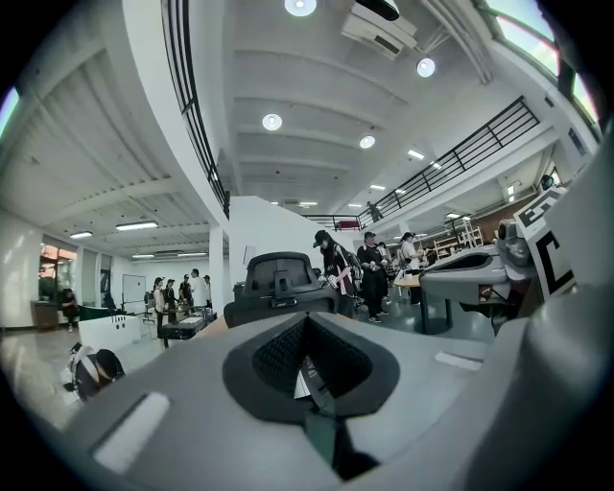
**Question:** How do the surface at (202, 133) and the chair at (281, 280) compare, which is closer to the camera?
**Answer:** The closer one is the chair at (281, 280).

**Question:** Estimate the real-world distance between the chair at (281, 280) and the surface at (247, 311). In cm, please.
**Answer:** It comes to 18.2 centimeters.

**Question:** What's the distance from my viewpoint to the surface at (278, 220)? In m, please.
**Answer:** Depth: 4.366 meters.

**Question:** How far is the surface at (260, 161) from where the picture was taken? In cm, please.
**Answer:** Somewhere near 562.2 centimeters.

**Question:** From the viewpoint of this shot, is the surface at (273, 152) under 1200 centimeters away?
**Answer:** yes

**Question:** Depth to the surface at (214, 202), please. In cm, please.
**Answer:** It's 247.0 centimeters away.

